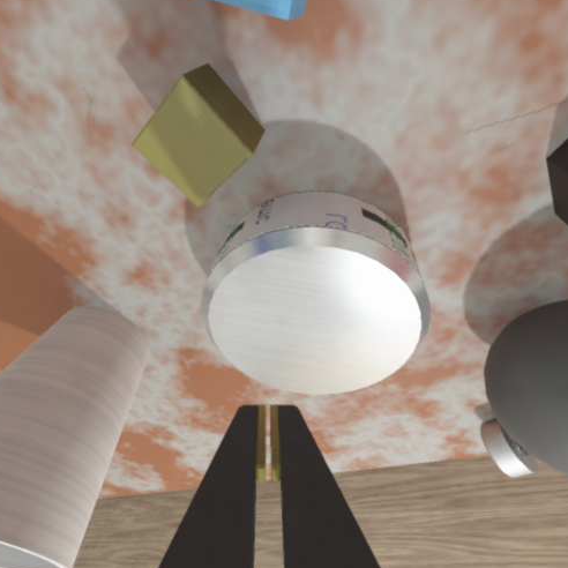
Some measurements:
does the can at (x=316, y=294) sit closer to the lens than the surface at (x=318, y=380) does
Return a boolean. true
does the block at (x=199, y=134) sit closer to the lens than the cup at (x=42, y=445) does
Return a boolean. true
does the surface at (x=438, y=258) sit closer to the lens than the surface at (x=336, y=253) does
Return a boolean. false
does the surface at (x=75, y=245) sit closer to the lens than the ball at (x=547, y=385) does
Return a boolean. false
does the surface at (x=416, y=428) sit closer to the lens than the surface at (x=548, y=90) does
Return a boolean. false
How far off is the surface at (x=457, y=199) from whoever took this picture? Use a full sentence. From the look of it, the surface at (x=457, y=199) is 12.4 cm from the camera.
